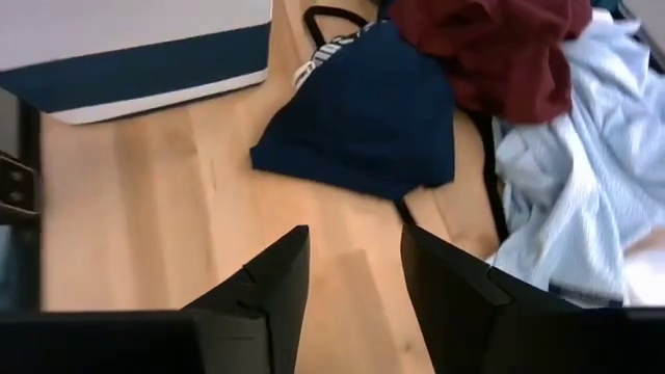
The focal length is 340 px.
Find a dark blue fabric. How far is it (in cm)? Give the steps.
Pixel: (358, 134)
Edges: (346, 188), (385, 22)
Span in pixels = sqrt((385 - 346)^2 + (188 - 22)^2) = 171 px
Physical span: about 17.2 cm
Distance from the camera = focal length * physical span / span in pixels = 340 * 17.2 / 171 = 34.2 cm
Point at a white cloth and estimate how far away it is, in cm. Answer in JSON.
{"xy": [580, 164], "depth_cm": 30.7}
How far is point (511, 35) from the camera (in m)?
0.33
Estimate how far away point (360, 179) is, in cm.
34.0
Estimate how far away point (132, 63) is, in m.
0.28
